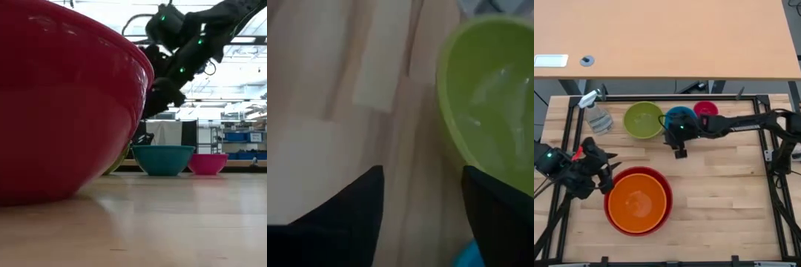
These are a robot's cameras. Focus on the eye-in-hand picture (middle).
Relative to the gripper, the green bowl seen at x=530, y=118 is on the right.
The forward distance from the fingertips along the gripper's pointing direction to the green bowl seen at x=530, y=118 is 5.4 inches.
